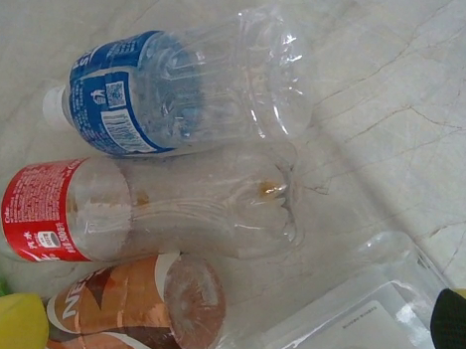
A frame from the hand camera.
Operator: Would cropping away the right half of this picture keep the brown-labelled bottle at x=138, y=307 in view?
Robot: yes
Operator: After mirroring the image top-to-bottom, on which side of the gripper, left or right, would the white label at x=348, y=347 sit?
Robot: right
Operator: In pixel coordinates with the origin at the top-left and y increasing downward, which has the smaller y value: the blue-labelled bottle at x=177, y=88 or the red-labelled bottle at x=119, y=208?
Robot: the blue-labelled bottle
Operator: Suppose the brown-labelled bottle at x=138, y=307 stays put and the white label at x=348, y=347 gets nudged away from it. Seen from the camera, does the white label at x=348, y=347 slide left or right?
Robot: right
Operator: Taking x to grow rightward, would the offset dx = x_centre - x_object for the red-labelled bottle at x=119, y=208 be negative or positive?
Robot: positive
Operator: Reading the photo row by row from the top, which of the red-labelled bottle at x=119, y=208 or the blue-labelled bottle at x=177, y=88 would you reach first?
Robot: the blue-labelled bottle
